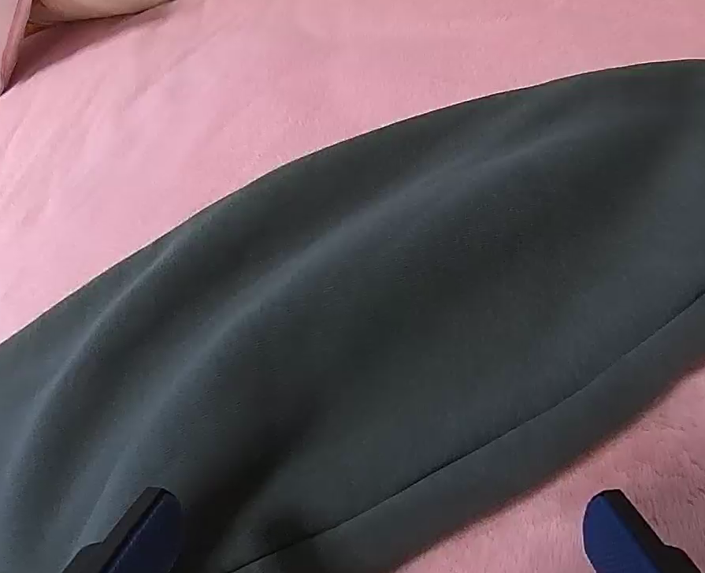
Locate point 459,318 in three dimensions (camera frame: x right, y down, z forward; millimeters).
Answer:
(34, 10, 152)

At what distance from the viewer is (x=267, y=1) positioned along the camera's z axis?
0.411 meters

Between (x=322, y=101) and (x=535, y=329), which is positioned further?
(x=322, y=101)

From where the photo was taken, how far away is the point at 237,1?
0.437 m

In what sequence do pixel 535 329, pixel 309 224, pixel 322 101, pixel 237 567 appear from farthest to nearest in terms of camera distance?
pixel 322 101, pixel 309 224, pixel 535 329, pixel 237 567

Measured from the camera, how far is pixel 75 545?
0.422 ft

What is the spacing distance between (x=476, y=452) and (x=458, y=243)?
2.74 inches

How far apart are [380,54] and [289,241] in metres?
0.181

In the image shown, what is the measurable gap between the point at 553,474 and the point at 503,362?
3.8cm

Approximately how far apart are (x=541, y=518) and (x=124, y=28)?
0.632 metres

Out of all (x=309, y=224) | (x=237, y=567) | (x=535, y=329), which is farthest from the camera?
(x=309, y=224)

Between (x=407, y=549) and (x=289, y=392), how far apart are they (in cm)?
5.8

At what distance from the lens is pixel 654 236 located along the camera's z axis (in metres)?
0.153

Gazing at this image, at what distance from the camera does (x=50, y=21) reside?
21.02 inches

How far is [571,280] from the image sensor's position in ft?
0.504

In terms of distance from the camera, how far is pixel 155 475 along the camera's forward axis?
128mm

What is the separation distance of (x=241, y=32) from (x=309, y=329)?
336 millimetres

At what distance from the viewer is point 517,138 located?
186 mm

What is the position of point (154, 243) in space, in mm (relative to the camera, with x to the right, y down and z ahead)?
(-87, -21, 202)

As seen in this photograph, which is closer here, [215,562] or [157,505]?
[157,505]

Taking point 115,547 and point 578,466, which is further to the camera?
point 578,466

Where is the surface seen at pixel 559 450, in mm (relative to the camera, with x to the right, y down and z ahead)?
(61, 47, 127)

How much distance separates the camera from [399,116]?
0.245 metres
